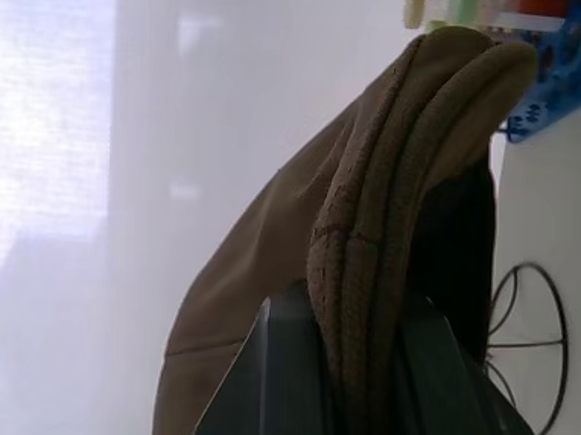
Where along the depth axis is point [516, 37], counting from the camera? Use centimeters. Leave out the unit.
48.8

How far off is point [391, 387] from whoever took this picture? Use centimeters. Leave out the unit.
6.8

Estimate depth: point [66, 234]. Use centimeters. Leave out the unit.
75.5

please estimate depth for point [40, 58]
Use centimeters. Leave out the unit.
71.3

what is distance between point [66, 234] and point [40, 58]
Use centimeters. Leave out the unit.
21.4

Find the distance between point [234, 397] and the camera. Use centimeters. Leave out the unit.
6.4

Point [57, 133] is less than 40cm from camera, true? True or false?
false

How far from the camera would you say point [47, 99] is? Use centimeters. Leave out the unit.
72.3

